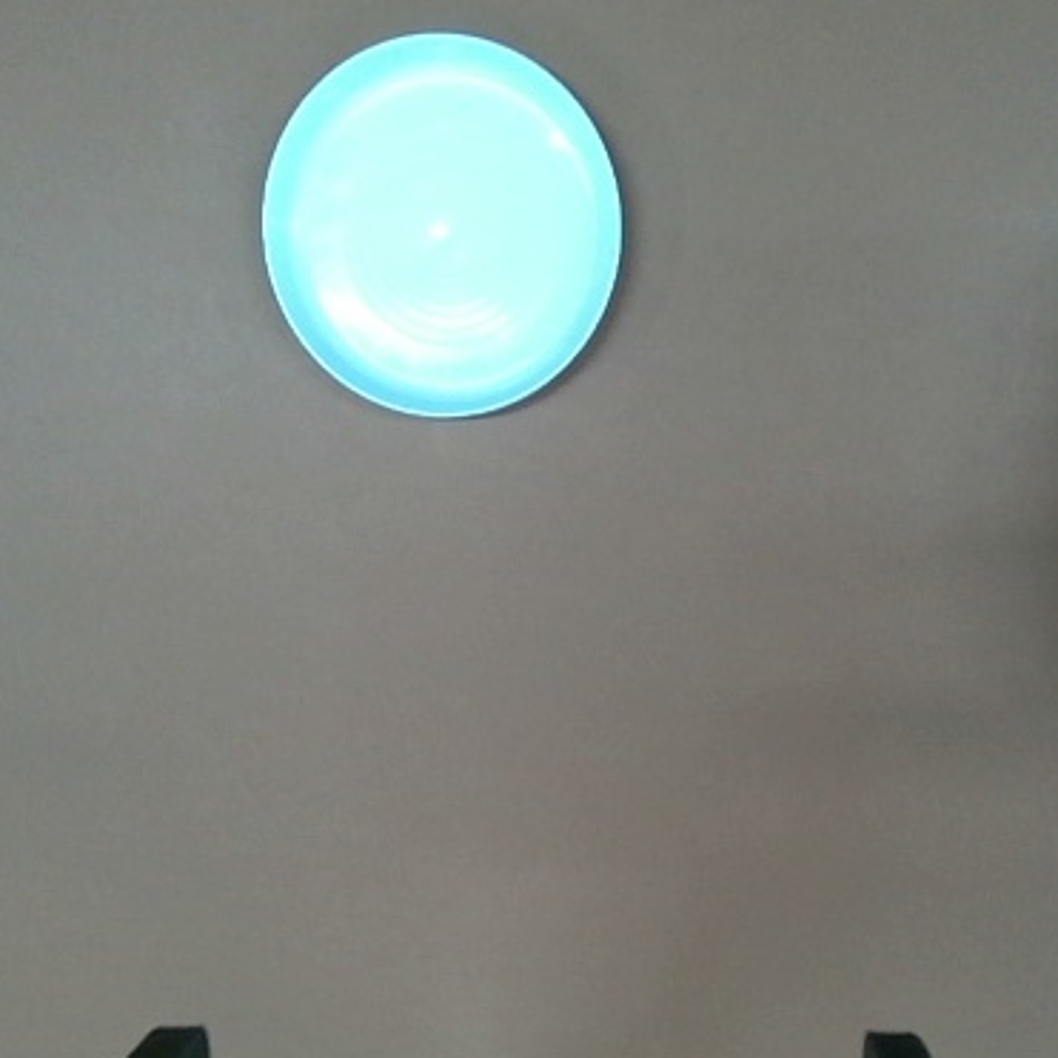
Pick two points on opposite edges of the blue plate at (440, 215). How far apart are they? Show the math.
True size ≈ 18.5 cm
Edges: (263, 225), (620, 225)
Size in the image = 620 − 263 = 357 px
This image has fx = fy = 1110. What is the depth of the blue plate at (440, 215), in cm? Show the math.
Depth = focal length × true size ÷ size in the image = 1110 × 18.5 ÷ 357 = 57.5 cm
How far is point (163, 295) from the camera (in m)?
0.595
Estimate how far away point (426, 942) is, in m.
0.677
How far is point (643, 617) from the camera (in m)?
0.623
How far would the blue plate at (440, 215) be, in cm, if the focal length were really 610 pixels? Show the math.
Depth = focal length × true size ÷ size in the image = 610 × 18.5 ÷ 357 = 31.6 cm
